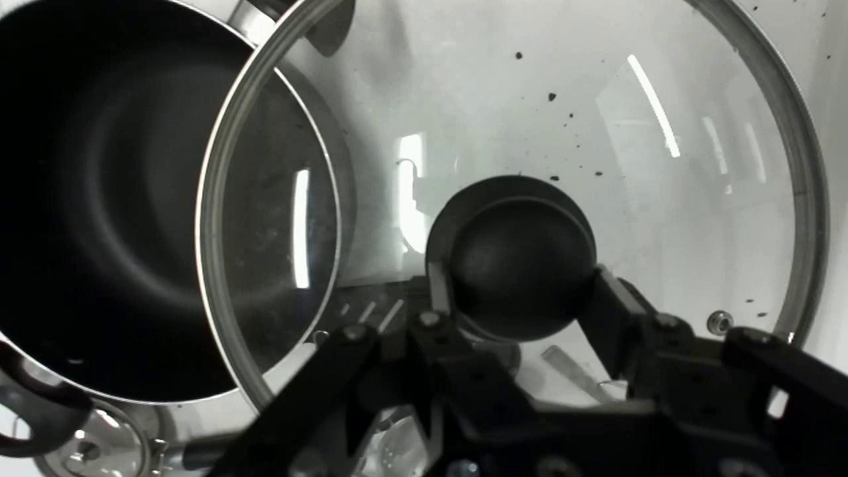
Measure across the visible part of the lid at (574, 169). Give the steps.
Real size ≈ 24.9 cm
Edge pixels: (197, 215), (816, 140)
Size in pixels = √((816 - 197)² + (215 - 140)²) = 624 px
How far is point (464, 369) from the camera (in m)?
0.099
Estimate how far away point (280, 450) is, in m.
0.083
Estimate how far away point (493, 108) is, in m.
0.364
